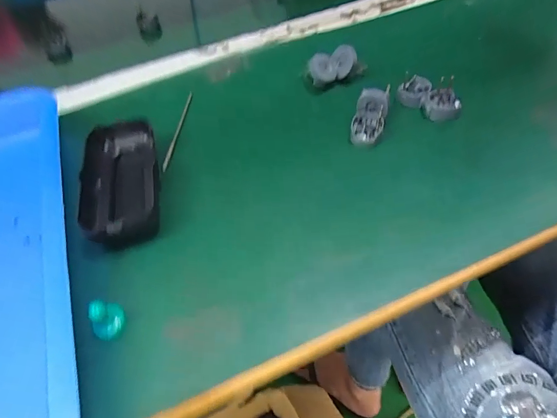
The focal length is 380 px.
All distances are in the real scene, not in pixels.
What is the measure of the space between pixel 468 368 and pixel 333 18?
1.302 feet

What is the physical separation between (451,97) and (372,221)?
230 millimetres

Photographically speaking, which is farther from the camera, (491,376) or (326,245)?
(326,245)

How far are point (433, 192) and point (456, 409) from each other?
0.28m

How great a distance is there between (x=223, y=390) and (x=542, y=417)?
286 mm

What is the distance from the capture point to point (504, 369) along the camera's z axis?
0.35m

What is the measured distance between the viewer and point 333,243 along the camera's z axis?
51.4 centimetres

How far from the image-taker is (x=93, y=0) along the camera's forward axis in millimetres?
827

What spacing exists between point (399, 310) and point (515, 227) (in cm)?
47.8

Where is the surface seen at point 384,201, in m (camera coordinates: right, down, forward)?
(0.142, -0.010, 0.510)

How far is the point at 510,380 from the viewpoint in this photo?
1.131 ft

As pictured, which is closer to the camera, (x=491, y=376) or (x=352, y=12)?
(x=491, y=376)

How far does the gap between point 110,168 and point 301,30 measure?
0.857 ft

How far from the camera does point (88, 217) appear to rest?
0.25 meters

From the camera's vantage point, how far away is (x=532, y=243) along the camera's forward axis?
24.2 cm

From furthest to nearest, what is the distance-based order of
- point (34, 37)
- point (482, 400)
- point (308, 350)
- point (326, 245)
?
point (34, 37)
point (326, 245)
point (482, 400)
point (308, 350)

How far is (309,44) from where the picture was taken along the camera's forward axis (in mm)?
418

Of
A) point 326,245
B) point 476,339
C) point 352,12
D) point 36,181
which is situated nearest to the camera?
point 36,181

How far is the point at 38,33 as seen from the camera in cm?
85.1

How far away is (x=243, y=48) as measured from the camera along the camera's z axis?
0.42m

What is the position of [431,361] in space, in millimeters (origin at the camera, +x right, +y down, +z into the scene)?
(154, 153, 380)

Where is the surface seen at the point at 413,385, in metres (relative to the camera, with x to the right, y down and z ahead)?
(0.140, 0.183, 0.393)
